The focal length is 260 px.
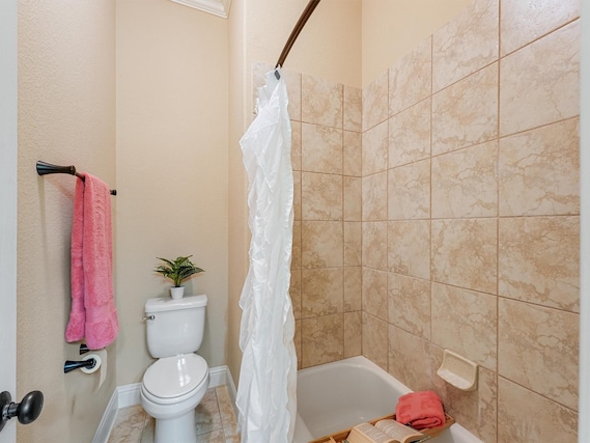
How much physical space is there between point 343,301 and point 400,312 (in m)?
0.38

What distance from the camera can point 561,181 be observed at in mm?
792

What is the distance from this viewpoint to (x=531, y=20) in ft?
2.81

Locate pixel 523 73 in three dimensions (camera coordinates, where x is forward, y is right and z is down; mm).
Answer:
(881, 811, -526)

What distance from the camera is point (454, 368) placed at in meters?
1.10

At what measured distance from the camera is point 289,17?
150 cm

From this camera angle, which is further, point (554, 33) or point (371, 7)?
point (371, 7)

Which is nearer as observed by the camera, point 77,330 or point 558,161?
point 558,161

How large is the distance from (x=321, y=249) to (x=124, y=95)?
171 centimetres

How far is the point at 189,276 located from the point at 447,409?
67.9 inches

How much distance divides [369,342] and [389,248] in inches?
25.5

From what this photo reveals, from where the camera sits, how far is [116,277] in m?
1.79

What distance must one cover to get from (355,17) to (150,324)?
244 cm

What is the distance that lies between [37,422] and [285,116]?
4.40 feet

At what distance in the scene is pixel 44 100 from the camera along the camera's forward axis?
92 centimetres

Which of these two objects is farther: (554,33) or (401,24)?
(401,24)

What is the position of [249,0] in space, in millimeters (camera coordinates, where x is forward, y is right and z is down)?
(1433, -248, -1223)

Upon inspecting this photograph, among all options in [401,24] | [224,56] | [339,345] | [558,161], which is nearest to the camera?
[558,161]

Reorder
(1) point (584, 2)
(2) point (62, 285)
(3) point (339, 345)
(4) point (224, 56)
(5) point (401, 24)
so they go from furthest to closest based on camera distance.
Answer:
(4) point (224, 56)
(3) point (339, 345)
(5) point (401, 24)
(2) point (62, 285)
(1) point (584, 2)

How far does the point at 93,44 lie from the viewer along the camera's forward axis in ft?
4.55

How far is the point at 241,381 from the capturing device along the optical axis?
1.08 m

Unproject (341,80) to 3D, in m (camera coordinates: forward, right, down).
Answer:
(1.67, 0.31, -0.92)

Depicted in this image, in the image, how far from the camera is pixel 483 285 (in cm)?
100
